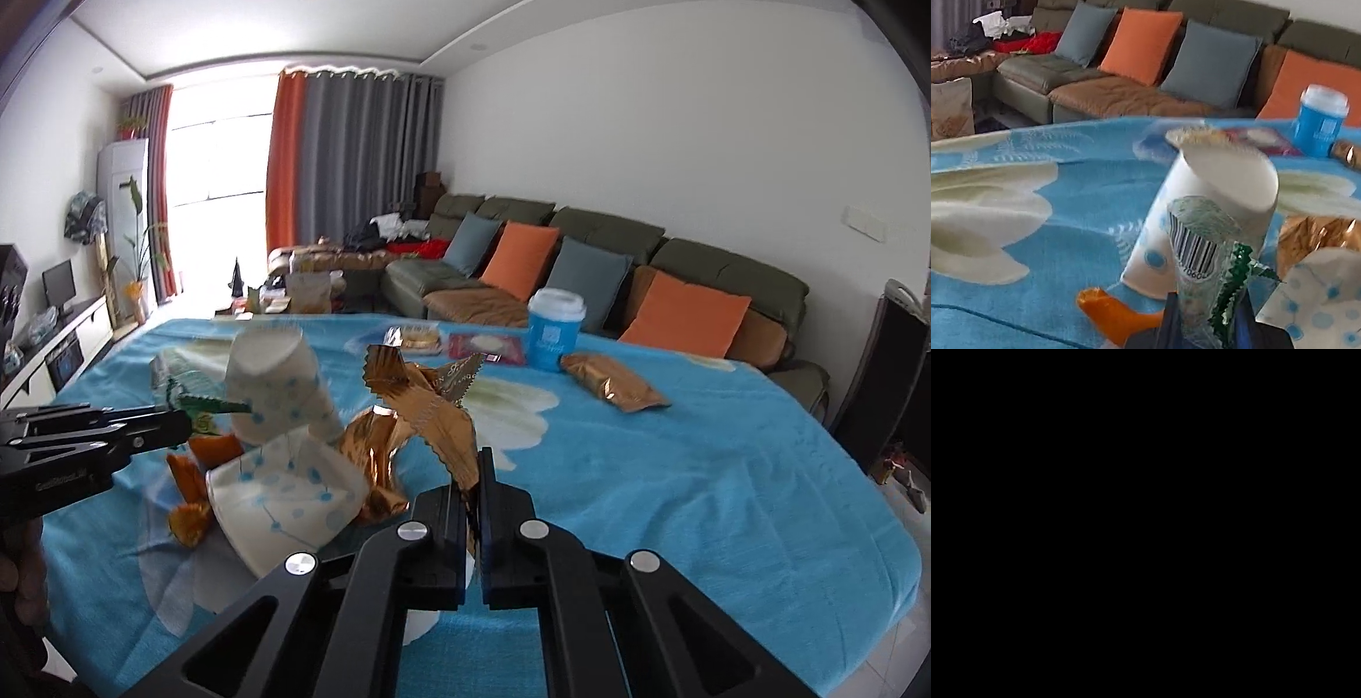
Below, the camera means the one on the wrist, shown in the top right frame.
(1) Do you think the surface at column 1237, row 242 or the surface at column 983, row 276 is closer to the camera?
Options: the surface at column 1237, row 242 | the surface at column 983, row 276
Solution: the surface at column 1237, row 242
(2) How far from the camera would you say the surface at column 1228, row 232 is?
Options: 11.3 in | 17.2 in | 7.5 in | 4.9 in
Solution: 4.9 in
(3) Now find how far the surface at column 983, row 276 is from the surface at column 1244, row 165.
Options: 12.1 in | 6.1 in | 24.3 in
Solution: 6.1 in
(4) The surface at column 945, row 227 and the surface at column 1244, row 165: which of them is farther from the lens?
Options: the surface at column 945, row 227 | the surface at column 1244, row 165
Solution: the surface at column 945, row 227
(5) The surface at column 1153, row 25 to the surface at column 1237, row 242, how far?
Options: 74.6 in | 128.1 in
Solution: 74.6 in
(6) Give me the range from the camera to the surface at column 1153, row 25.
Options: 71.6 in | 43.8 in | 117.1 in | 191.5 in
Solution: 71.6 in
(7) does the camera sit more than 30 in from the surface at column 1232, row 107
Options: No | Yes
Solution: Yes
